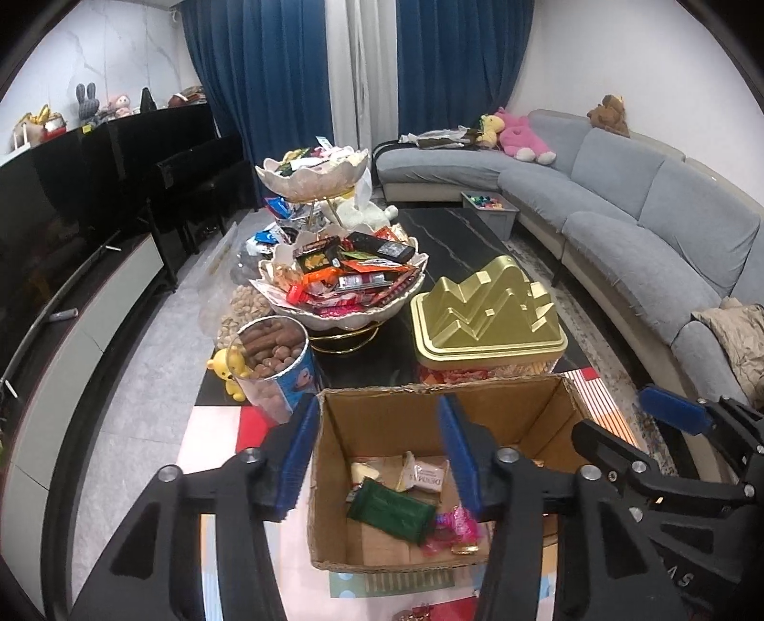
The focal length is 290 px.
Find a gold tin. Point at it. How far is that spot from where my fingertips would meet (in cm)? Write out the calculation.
Where the fingertips would meet: pixel (378, 401), depth ≈ 13.1 cm
Gold tin: pixel (492, 320), depth ≈ 31.9 cm
Forward = object depth − fingertip depth = 31.9 − 13.1 = 18.8 cm
Right of the fingertips ≈ 13.0 cm
Down from the fingertips ≈ -4.0 cm
Total distance = √(forward² + right² + down²) = √(18.8² + 13.0² + (-4.0)²) = 23.2 cm
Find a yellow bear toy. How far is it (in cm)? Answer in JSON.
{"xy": [216, 365], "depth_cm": 37.4}
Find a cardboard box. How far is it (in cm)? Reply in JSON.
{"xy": [531, 414], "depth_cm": 27.8}
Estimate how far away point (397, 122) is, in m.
2.05
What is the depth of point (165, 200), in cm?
122.6
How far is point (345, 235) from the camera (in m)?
0.56
